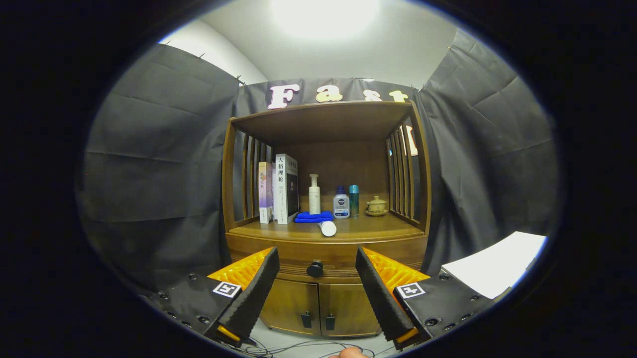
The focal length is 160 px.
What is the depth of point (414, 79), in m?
1.760
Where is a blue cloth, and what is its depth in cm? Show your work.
Location: (313, 217)
Endpoints: (295, 217), (333, 216)
Size in the image = √((333 - 295)² + (217 - 216)²) = 38 px
Physical size ≈ 15.3 cm
Depth = focal length × physical size / size in the image = 160 × 15.3 / 38 = 64.4 cm
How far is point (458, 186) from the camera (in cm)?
86.7
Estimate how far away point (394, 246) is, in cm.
37.4
